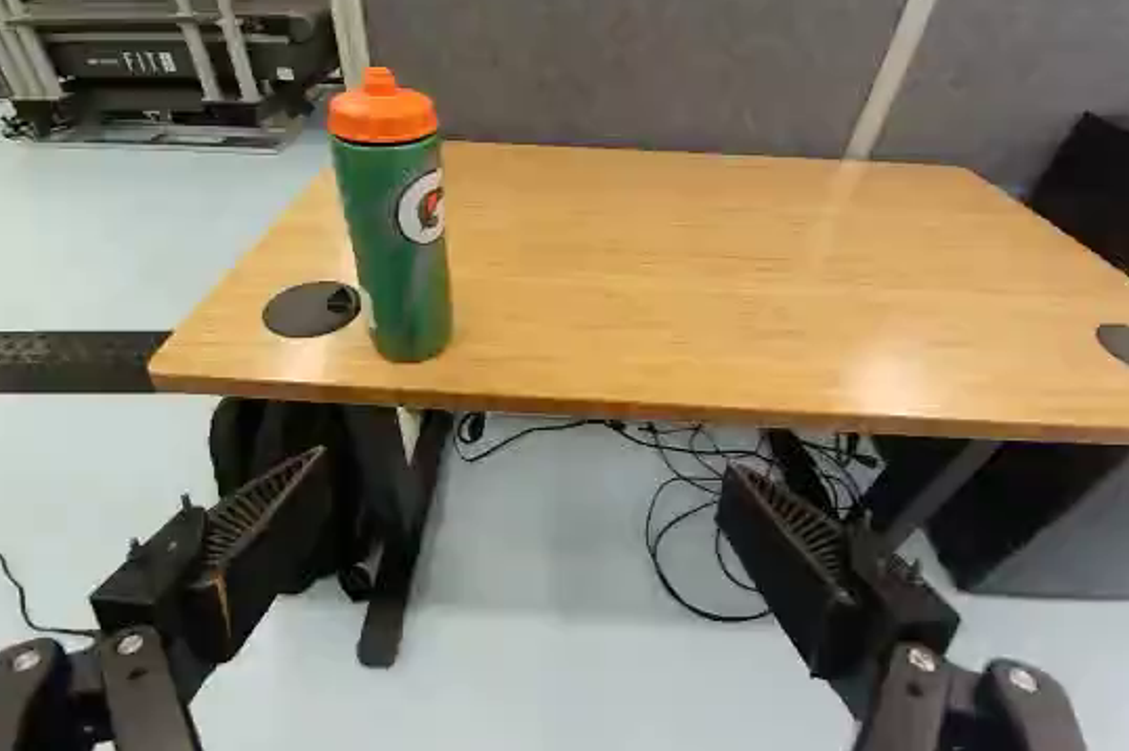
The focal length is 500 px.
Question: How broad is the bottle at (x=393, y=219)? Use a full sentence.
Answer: For the bottle at (x=393, y=219), the width is 66 mm.

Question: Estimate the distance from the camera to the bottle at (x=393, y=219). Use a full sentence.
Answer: The bottle at (x=393, y=219) appears at a camera distance of 327 mm.

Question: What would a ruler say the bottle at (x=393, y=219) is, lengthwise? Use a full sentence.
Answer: Physically, the bottle at (x=393, y=219) is about 206 mm in length.

